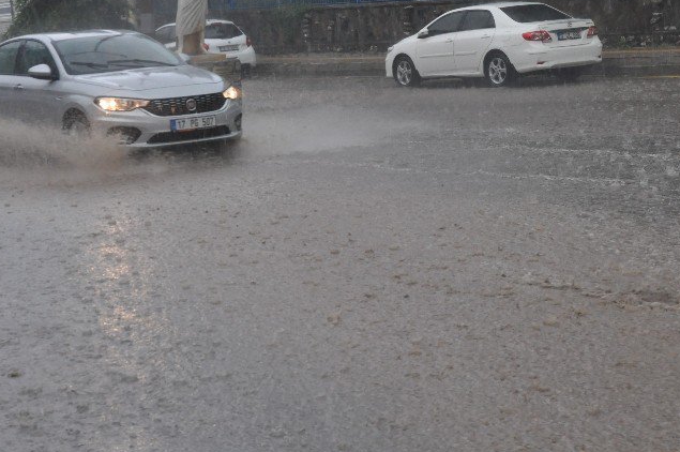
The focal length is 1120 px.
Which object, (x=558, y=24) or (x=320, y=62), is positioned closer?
(x=558, y=24)

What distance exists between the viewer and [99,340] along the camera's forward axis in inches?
221

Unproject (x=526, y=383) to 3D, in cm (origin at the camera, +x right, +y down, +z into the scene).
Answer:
(77, 66, 474)

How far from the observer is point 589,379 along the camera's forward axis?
4759 millimetres

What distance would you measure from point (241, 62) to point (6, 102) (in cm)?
1545

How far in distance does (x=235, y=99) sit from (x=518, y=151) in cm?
321

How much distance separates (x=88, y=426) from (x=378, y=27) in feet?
91.1

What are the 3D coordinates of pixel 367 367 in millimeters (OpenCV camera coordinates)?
(123, 633, 5026)

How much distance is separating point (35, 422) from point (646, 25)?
852 inches

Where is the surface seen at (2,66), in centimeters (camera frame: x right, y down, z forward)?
(-409, -193, 1327)

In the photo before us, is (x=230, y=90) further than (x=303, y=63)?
No

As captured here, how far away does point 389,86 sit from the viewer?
827 inches

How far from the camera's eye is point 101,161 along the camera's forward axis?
1141cm

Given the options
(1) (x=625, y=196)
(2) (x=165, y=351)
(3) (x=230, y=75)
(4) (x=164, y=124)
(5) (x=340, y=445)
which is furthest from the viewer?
(3) (x=230, y=75)

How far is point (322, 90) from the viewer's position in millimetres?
20925

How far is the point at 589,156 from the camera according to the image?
10.4 m

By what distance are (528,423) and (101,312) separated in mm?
2740

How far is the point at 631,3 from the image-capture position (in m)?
24.3

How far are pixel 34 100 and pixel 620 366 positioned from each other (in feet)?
29.1

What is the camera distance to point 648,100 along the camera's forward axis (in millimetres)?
14859

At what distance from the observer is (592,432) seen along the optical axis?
4.20 meters

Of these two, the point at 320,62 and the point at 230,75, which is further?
the point at 320,62

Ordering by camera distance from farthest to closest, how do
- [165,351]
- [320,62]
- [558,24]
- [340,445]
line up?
1. [320,62]
2. [558,24]
3. [165,351]
4. [340,445]
